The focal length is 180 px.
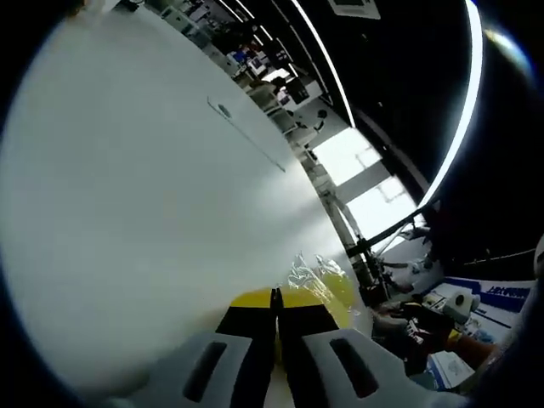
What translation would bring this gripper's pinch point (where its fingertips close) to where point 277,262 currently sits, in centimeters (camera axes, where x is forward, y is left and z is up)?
(7.9, -0.5, -1.7)

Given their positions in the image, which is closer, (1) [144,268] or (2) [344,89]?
(1) [144,268]

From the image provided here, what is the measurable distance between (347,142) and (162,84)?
19.652 ft

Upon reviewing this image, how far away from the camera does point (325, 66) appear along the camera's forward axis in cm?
408.9

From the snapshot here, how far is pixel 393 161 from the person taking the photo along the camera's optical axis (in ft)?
14.535

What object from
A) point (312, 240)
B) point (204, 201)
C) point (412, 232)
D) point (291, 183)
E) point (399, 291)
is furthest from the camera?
point (399, 291)

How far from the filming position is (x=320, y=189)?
4895 mm

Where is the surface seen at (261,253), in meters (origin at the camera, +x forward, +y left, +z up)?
(0.184, 0.015, -0.052)

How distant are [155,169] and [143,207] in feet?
0.123

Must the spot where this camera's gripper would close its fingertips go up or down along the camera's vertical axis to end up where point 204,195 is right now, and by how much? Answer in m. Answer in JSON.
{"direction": "up", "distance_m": 0.059}

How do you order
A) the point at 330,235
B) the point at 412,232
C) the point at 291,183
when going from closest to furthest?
the point at 291,183 → the point at 330,235 → the point at 412,232

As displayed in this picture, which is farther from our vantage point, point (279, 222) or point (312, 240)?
point (312, 240)

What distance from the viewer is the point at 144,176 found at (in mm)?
101

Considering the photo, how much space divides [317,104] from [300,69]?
5.661 ft

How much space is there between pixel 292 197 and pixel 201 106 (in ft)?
0.940

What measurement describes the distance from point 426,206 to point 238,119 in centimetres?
107.8

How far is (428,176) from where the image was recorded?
111.62 inches

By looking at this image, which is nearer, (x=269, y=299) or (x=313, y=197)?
(x=269, y=299)

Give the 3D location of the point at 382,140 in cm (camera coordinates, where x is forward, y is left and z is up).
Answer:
(410.7, -293.0, 175.0)

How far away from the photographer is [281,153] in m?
0.666

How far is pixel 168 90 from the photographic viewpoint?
176mm

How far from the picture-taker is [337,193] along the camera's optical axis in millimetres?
4993

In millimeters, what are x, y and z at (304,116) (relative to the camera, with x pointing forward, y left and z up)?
(6210, -1102, 3318)

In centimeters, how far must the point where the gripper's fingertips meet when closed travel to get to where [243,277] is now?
3.1

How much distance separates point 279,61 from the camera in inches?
99.49

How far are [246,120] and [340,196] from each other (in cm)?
487.3

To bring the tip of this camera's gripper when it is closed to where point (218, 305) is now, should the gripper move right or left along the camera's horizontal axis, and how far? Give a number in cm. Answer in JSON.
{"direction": "left", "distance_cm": 3.5}
